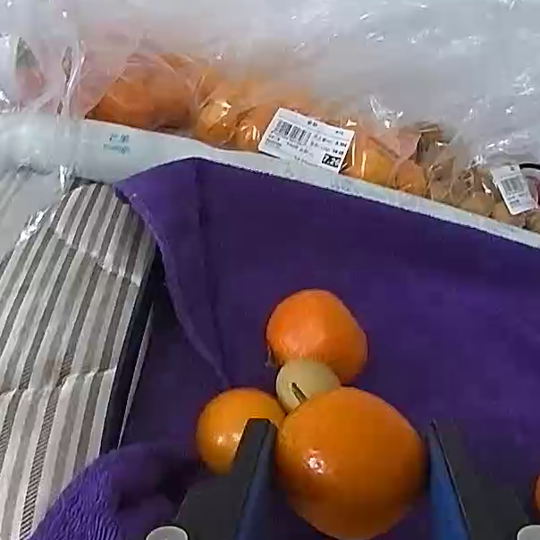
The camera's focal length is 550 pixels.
Question: Could you tell me how far apart the round orange @ (350, 467) and the purple towel @ (500, 338) really are? Measure in centimeters.
Answer: Around 21.4 cm

Question: How broad is the round orange @ (350, 467)? Measure in centimeters.
Answer: Around 3.1 cm

Question: camera to the oval fruit @ (222, 423) distance pls
Measure in centimeters.
Answer: Around 17.8 cm

